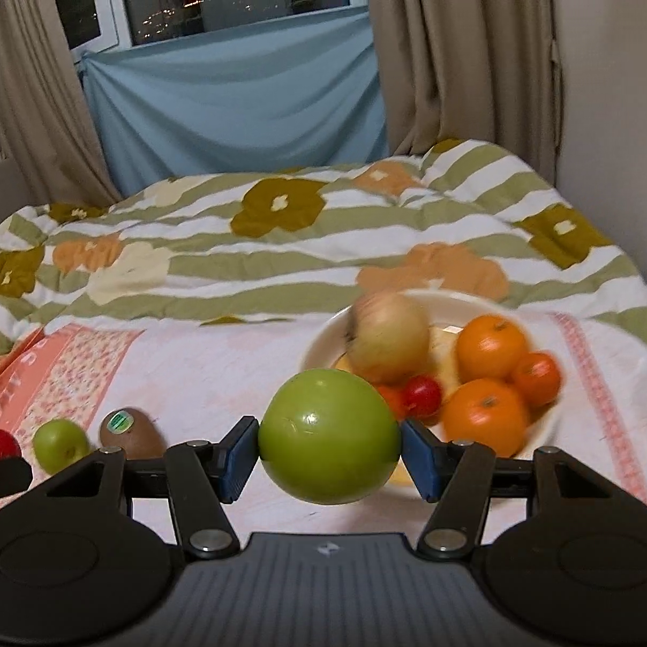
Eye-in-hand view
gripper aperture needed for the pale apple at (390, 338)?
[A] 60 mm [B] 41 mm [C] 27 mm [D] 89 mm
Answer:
A
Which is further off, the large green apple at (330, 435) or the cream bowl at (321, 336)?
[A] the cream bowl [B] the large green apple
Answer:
A
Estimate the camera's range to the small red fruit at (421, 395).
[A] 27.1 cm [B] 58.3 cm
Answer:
A
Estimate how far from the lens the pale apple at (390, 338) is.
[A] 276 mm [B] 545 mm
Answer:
A
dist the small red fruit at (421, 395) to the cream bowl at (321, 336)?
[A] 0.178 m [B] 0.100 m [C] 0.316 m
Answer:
B
